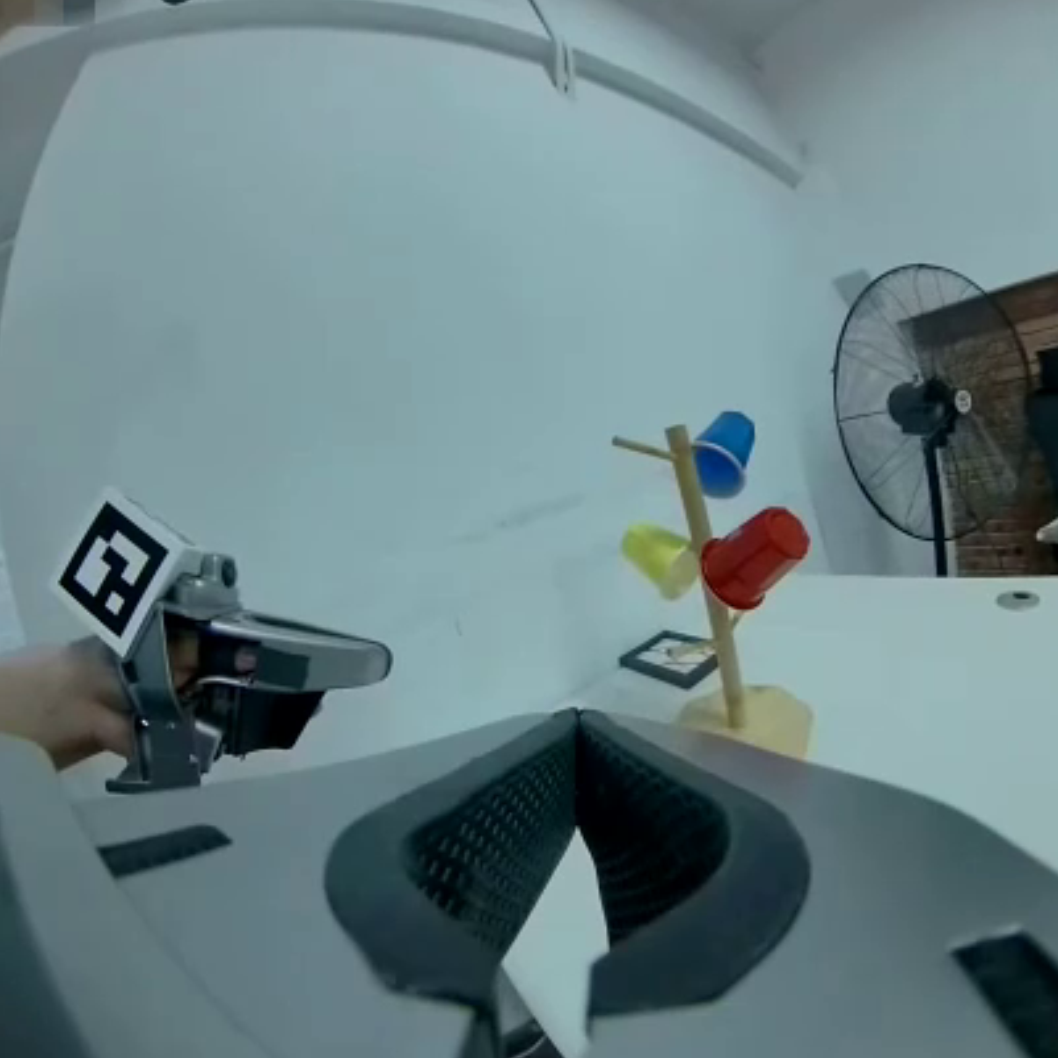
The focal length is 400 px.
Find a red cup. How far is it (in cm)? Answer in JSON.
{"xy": [747, 560], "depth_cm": 31.1}
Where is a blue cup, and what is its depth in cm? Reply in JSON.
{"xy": [724, 447], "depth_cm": 36.7}
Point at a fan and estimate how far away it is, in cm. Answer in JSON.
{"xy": [930, 373], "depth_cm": 86.9}
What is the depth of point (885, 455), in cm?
97.3
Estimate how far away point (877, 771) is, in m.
0.276
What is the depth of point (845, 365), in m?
0.865
